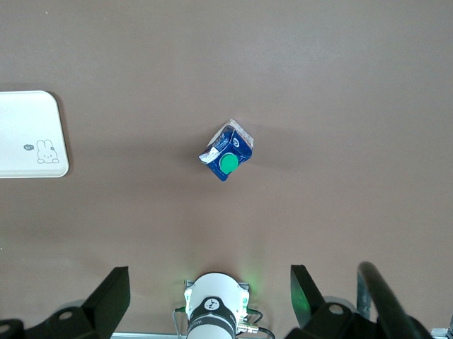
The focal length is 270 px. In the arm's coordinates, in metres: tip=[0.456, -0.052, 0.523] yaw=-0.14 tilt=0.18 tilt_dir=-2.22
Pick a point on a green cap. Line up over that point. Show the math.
Green cap: at (228, 162)
Where the gripper would land: (236, 153)
Offset right in the picture ≈ -0.014 m
Offset up in the picture ≈ -0.016 m
Picture right, in the arm's axes = (cos(yaw), sin(yaw)) = (cos(-0.14), sin(-0.14)) = (0.990, -0.140)
Picture up, in the arm's axes = (-sin(yaw), cos(yaw)) = (0.140, 0.990)
Move = offset right × picture right + offset up × picture up = -0.014 × (0.990, -0.140) + (-0.016) × (0.140, 0.990) = (-0.016, -0.014) m
New position = tip + move = (0.456, -0.052) + (-0.016, -0.014) = (0.440, -0.066) m
Length of the move = √((-0.016)² + (-0.014)²) = 0.021 m
Lined up before the move (within 0.02 m)? 0.021 ≥ 0.02, so no
